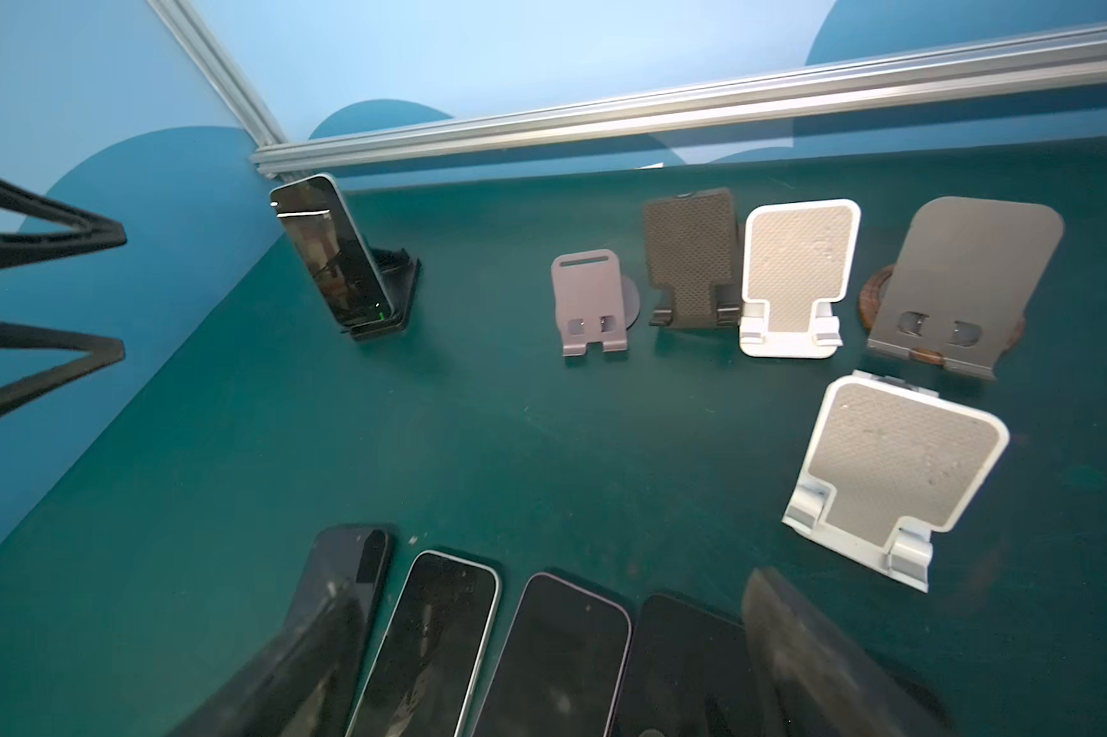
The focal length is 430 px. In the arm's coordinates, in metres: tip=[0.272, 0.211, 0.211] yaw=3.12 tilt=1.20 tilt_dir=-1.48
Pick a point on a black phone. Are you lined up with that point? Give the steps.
Black phone: pixel (309, 203)
Spot straight below the gripper: (640, 690)
Offset right in the image ≈ -0.247 m
Offset up in the image ≈ 0.349 m
Image right, in the arm's axes = (cos(yaw), sin(yaw)) = (cos(3.12), sin(3.12)) = (-1.000, 0.022)
Image up, in the arm's axes = (-sin(yaw), cos(yaw)) = (-0.022, -1.000)
Move = offset right × image right + offset up × image up = -0.247 × (-1.000, 0.022) + 0.349 × (-0.022, -1.000) = (0.239, -0.354) m
Target = tip + move = (0.272, 0.211) + (0.239, -0.354) = (0.511, -0.143) m
Distance to move = √(0.239² + (-0.354)²) = 0.427 m
Lined up (within 0.02 m)? 0.427 ≥ 0.02, so no
